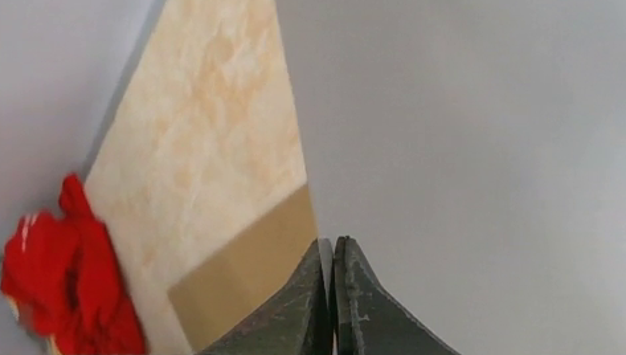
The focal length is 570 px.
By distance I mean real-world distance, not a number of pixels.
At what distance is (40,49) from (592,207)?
48.2cm

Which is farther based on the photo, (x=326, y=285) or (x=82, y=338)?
(x=82, y=338)

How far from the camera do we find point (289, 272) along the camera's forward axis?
0.458 m

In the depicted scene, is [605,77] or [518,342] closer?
[605,77]

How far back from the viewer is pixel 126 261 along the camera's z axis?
0.659m

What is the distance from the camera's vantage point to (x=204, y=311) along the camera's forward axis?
559mm

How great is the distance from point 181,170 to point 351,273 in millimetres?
448

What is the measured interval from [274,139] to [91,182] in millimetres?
332

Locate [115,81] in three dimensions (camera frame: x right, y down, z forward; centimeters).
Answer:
(-20.2, -9.9, 60.2)

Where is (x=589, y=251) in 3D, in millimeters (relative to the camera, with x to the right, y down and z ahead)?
(122, 32, 244)

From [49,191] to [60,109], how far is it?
0.540 ft

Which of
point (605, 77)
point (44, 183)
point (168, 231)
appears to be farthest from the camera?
point (44, 183)

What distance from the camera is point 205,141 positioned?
508 mm

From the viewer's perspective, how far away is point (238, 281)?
50.9cm

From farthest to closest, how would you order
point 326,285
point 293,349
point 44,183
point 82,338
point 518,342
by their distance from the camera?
point 44,183 → point 82,338 → point 518,342 → point 326,285 → point 293,349

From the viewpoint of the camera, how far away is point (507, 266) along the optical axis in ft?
0.858

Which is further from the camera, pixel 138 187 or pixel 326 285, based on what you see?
pixel 138 187

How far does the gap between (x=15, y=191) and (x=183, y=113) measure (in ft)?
0.977

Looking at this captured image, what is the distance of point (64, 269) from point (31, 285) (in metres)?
0.050

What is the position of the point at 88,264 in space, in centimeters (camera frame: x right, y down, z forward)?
(-25.1, 9.7, 65.7)

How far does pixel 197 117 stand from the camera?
1.675ft

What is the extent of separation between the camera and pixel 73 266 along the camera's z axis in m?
0.668

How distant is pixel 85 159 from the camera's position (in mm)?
694
